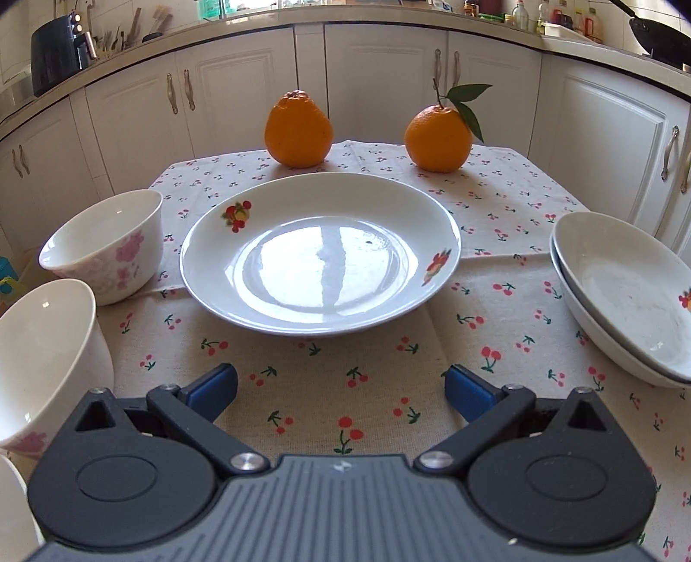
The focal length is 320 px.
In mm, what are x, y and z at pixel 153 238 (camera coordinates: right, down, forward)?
(-132, -36, 196)

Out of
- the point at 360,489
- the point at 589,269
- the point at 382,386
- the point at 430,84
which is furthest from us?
the point at 430,84

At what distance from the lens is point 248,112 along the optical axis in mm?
868

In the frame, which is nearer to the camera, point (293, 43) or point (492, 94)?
point (293, 43)

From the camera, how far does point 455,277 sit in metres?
0.213

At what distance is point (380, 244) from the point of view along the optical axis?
0.240 metres

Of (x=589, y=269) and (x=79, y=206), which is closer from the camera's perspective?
(x=589, y=269)

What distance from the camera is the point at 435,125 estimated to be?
12.33 inches

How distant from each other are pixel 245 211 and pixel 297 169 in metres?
0.144

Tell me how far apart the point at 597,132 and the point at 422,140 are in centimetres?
77.1

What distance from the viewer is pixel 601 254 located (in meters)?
0.214

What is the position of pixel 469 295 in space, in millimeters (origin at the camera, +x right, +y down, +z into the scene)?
(83, 4, 199)

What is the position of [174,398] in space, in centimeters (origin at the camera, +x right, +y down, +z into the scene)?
(-5.1, 3.3, 8.5)

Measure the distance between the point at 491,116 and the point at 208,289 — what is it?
1.131 meters

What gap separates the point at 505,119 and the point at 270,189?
3.476 feet

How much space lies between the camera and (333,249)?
0.236m

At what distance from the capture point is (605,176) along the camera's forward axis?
2.109 feet

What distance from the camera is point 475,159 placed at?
401 mm

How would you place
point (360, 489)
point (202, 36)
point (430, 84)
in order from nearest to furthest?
point (360, 489)
point (202, 36)
point (430, 84)

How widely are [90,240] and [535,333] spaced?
342mm

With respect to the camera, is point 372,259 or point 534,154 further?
point 534,154

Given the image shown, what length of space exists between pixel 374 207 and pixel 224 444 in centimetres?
22.5

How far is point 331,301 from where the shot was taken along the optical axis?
0.649ft
